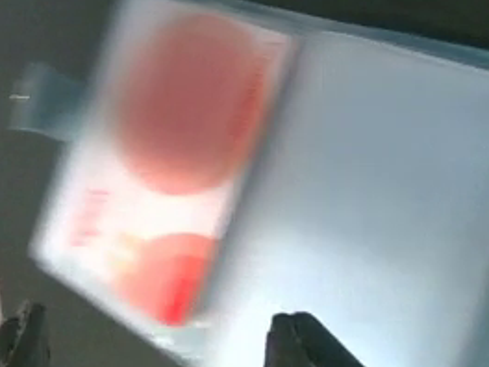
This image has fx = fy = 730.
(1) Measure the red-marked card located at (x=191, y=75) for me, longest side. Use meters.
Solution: 0.092
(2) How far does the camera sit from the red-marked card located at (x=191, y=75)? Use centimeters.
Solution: 21.1
